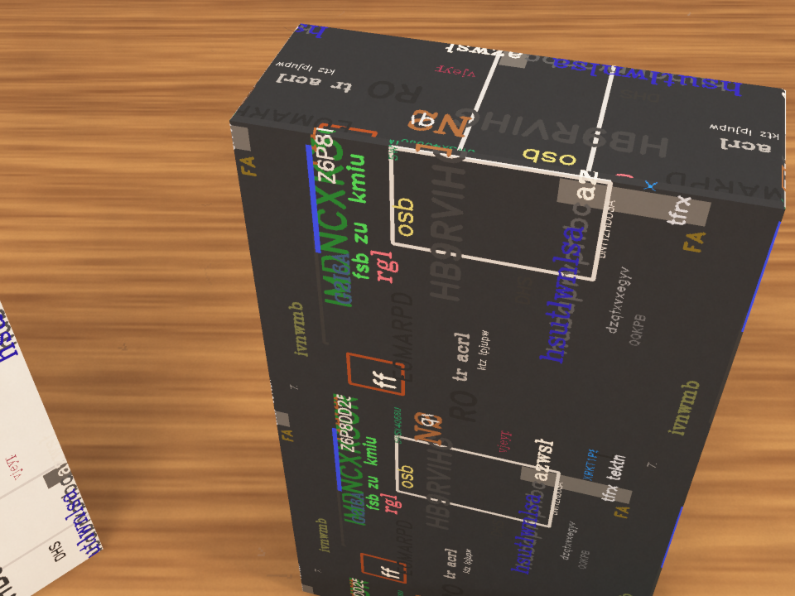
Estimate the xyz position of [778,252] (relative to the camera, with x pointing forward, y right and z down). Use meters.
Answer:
(0.386, 0.152, -0.018)

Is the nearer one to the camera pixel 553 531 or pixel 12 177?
pixel 553 531

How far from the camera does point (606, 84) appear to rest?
0.571 ft

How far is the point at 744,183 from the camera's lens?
0.502 ft

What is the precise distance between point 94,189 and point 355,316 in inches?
10.32

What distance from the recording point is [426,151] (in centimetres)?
16.1

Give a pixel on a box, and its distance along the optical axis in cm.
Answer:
(497, 305), 18.1 cm

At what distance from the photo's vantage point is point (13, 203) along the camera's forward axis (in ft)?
1.358

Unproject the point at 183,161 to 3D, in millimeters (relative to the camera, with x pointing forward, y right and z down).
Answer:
(434, -96, -61)

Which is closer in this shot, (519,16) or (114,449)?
(114,449)

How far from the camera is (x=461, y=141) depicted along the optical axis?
0.162m

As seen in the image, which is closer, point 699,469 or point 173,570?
point 173,570

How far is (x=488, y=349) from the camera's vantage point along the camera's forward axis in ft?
0.622

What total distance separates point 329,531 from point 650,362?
4.33 inches

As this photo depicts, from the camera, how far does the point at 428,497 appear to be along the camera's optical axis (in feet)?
0.756

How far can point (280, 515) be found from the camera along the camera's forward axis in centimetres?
30.1

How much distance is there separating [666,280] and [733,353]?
0.066 ft

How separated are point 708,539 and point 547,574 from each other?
0.260ft
